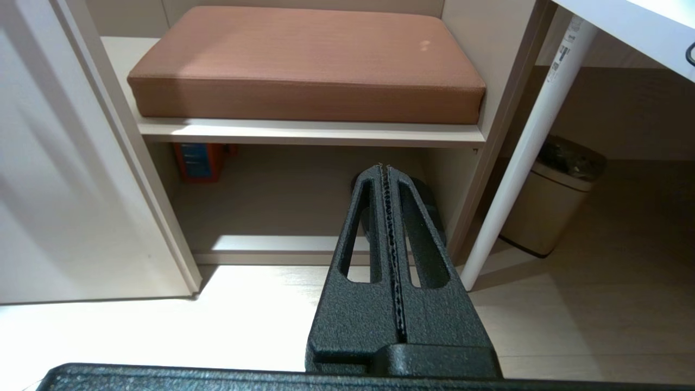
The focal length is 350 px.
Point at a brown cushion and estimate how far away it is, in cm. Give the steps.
Pixel: (259, 63)
Edge pixels: (140, 60), (472, 68)
Apparent span = √((472 - 140)² + (68 - 60)²) = 332 px
Physical span ≈ 67.5 cm
Depth = focal length × physical span / apparent span = 350 × 67.5 / 332 = 71.2 cm
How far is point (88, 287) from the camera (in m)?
0.834
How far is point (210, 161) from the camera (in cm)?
104.9
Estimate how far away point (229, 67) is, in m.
0.682
